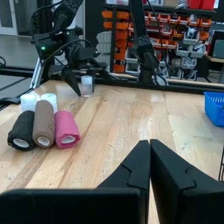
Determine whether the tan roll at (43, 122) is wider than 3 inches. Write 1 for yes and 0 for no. 0
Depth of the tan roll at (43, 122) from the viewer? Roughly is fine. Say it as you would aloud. fifteen inches
